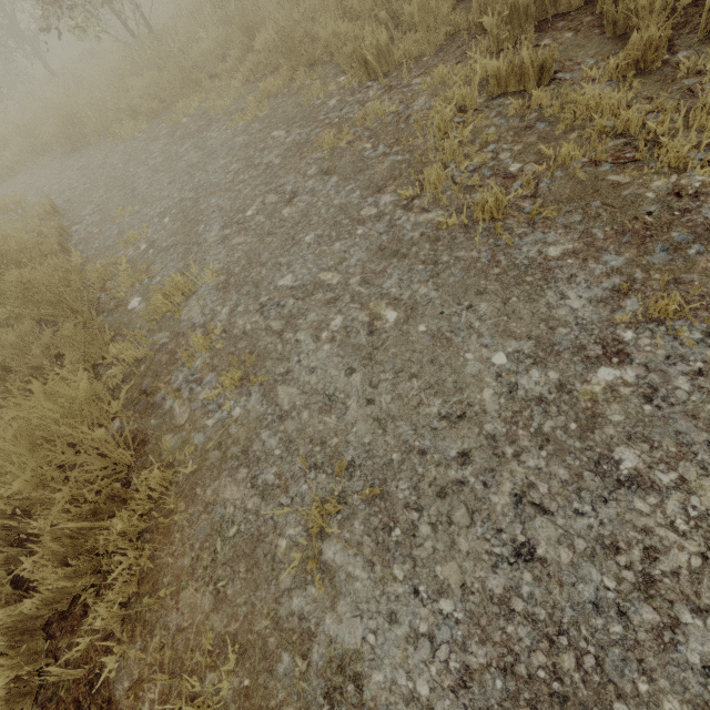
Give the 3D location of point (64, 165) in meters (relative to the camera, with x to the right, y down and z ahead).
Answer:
(-6.64, -4.33, 8.12)

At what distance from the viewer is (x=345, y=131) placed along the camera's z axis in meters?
3.79

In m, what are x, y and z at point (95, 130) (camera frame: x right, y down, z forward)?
(-6.25, -5.42, 8.56)

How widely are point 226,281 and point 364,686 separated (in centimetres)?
294

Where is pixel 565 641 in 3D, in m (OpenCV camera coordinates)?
(0.74, 1.01, 1.25)

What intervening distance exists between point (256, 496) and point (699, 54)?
4.35 m

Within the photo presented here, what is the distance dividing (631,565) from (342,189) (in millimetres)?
3327

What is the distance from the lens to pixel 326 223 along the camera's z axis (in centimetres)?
315

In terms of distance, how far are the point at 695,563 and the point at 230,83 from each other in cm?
897

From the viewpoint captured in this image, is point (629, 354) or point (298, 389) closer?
point (629, 354)

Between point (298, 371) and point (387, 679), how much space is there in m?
1.58

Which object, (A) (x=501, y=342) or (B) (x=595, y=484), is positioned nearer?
(B) (x=595, y=484)

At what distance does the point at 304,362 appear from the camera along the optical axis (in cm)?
237

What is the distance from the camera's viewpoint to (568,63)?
10.4ft

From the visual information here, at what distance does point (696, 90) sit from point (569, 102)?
2.54 feet

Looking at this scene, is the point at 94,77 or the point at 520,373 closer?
the point at 520,373

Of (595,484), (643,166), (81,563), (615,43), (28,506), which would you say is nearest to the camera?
(595,484)

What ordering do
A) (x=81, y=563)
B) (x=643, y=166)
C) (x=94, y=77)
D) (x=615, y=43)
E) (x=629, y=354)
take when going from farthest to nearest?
(x=94, y=77), (x=615, y=43), (x=643, y=166), (x=81, y=563), (x=629, y=354)

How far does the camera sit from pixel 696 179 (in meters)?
2.06

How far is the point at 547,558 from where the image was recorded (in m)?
1.38

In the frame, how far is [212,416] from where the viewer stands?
240 centimetres

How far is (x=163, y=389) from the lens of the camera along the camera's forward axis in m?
2.72

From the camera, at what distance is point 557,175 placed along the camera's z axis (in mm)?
2469
